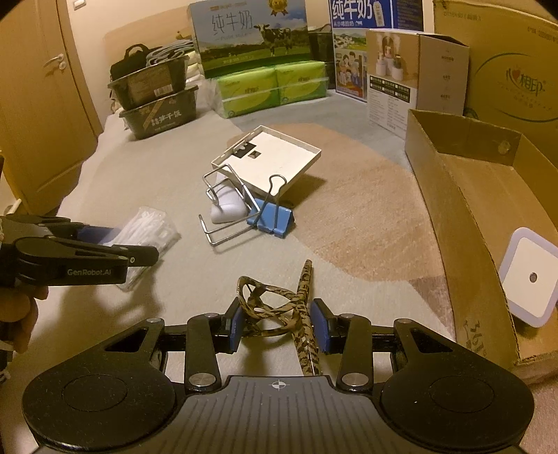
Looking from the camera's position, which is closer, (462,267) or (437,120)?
(462,267)

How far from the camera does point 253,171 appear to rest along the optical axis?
0.864 feet

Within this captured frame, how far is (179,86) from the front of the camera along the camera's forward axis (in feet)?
1.680

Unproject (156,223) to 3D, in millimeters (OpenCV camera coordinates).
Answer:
(-120, -18, 237)

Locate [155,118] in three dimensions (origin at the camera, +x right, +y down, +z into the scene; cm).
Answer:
(-28.9, -29.0, 51.6)

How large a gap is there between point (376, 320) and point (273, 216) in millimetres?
129

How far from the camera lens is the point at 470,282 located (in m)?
0.137

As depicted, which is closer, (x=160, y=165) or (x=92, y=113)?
(x=160, y=165)

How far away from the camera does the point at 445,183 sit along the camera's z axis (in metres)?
0.185

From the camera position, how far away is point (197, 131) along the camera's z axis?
1.619 feet

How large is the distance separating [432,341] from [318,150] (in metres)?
0.242

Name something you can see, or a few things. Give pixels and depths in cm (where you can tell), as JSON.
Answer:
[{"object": "wire rack", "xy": [232, 235]}, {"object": "printed box", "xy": [393, 77], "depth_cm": 32.4}, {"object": "open cardboard box", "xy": [463, 196]}, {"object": "blue binder clip", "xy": [272, 218], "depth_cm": 24.1}, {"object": "white square night light", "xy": [529, 279]}, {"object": "white tray-like box", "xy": [272, 159], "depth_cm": 27.4}]

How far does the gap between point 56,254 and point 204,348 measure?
124mm

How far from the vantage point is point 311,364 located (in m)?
0.115

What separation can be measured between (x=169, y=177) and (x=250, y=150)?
0.149 m

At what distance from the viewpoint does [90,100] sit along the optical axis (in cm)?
115.1

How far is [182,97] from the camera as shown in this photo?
0.515 meters
